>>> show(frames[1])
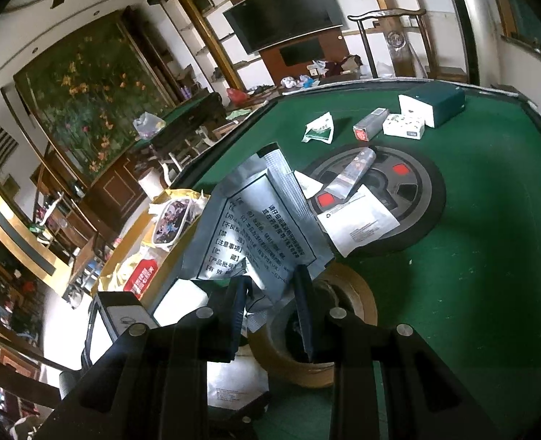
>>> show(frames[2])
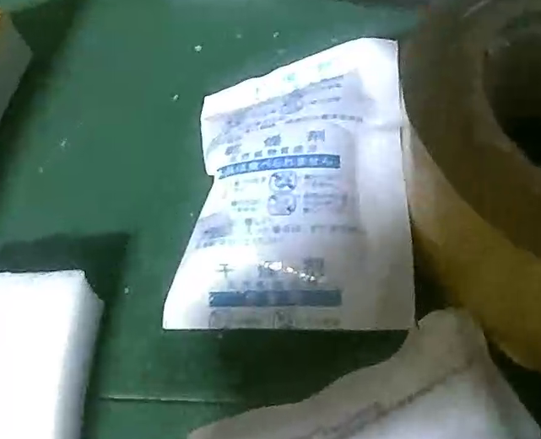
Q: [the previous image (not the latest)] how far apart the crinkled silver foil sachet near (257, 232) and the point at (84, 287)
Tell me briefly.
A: Straight line: 2.16 m.
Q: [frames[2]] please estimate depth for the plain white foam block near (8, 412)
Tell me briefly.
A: Depth: 0.12 m.
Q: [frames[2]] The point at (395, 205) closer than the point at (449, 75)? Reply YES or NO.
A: NO
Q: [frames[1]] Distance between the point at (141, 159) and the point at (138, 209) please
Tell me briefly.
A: Somewhere around 1.11 m.
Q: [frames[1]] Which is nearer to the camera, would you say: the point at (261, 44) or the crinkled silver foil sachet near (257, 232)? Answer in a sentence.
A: The crinkled silver foil sachet near (257, 232) is the nearer one.
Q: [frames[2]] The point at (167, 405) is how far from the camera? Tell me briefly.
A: 0.13 m.
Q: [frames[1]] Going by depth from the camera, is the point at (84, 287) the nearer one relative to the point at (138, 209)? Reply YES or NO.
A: YES
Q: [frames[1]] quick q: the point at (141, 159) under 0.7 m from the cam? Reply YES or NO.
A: NO
